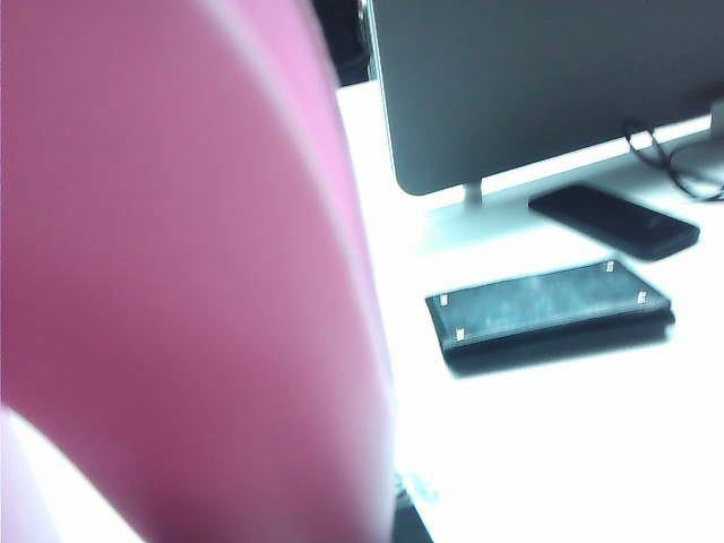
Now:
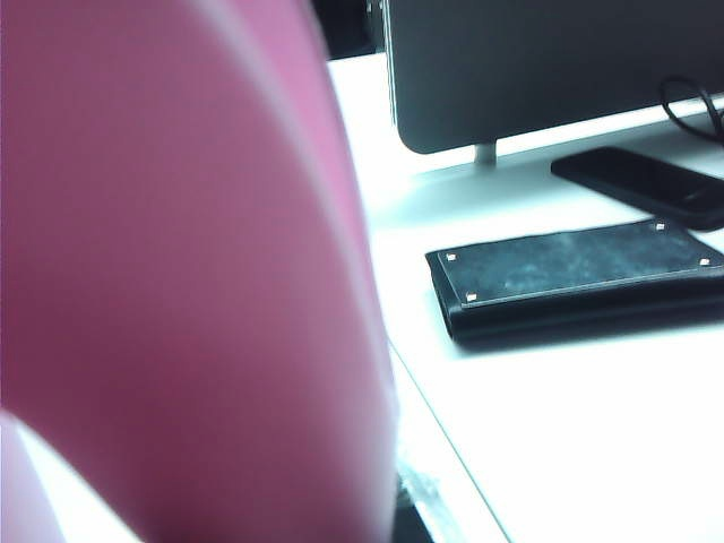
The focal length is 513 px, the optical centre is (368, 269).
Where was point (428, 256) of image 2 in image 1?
[426, 300]
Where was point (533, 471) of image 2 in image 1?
[507, 467]
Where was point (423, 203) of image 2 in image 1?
[420, 241]
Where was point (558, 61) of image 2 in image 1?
[530, 112]
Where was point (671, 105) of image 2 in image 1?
[632, 137]
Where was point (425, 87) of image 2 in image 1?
[417, 143]
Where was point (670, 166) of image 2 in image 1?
[625, 203]
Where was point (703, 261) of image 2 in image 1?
[640, 296]
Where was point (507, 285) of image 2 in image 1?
[487, 321]
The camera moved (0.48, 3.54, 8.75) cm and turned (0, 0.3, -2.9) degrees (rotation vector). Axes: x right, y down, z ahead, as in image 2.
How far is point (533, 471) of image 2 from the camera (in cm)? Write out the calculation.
In image 1: (507, 467)
Lens distortion: small
Corrected for the turn = (507, 467) rotated by (0, -0.3, 2.9) degrees = (494, 473)
Parallax in x = 494 - 533 = -39 px
Pixels from centre = 494 - 368 = 126 px
Depth = (focal length * move right - pixels from centre * move ahead) / parallax = (513 * 0.48 - 126 * 8.75) / (-39) = (246.24 - 1102.5) / (-39) = -856.26 / (-39) = 22.0 cm
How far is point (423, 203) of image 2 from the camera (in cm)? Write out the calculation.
In image 1: (420, 241)
Lens distortion: small
Corrected for the turn = (420, 241) rotated by (0, -0.3, 2.9) degrees = (419, 244)
Parallax in y = 244 - 203 = 41 px
Pixels from centre = 244 - 269 = -25 px
Depth = (focal length * move down - pixels from centre * move ahead) / parallax = (513 * 3.54 - (-25) * 8.75) / 41 = (1816.02 - (-218.75)) / 41 = 2034.77 / 41 = 49.6 cm
